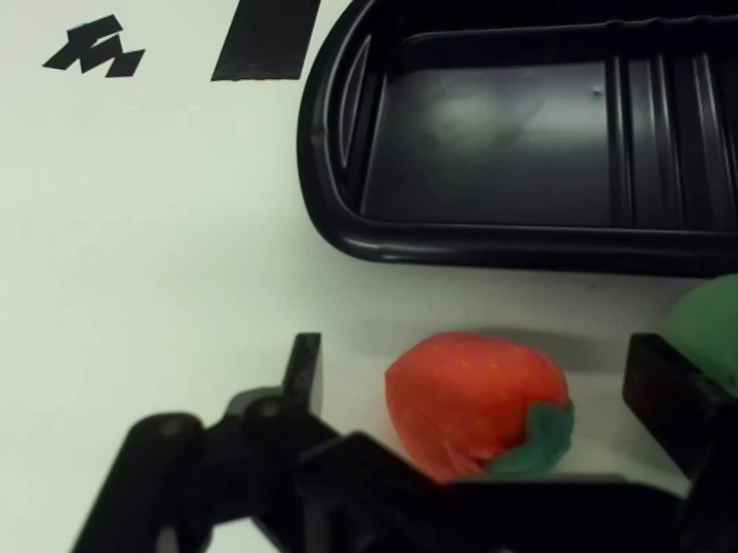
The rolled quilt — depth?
no rolled quilt in view
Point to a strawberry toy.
[476, 399]
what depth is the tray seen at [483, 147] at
0.240 m
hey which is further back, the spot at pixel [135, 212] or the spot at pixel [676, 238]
the spot at pixel [135, 212]
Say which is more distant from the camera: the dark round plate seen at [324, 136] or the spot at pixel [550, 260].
not in frame
